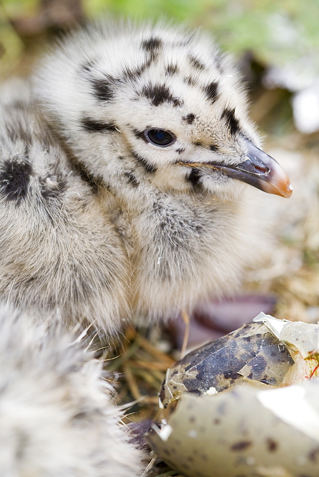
The image puts the broken eggshell fragment near x=228, y=364 at a depth of twenty centimetres.
